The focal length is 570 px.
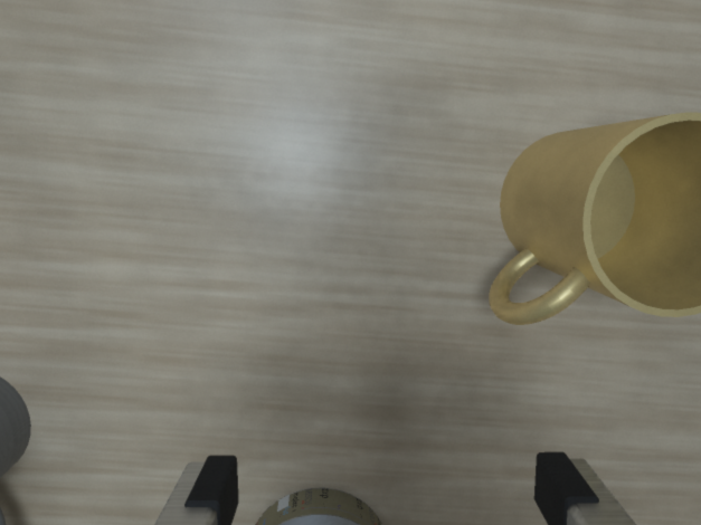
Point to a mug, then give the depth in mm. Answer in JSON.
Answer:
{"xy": [646, 219], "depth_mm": 306}

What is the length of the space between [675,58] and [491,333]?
0.183 metres

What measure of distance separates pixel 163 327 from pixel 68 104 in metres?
0.130

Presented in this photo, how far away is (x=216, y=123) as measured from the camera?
307mm

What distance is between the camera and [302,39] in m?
0.302

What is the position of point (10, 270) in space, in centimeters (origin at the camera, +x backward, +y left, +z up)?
(-31.5, 18.6, -0.5)

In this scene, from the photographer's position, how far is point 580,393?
34.1 centimetres

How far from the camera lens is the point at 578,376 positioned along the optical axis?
0.339 meters

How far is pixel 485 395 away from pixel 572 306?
0.074 meters

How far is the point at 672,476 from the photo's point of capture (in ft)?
1.158

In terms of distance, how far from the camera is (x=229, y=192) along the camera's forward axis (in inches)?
12.33

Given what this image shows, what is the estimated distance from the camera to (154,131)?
1.005 ft

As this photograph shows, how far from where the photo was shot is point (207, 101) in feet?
1.001

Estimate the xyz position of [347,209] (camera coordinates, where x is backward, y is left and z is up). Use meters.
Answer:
(-0.317, 0.002, 0.030)

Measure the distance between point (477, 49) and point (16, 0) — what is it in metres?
0.241

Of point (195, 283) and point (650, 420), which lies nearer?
point (195, 283)
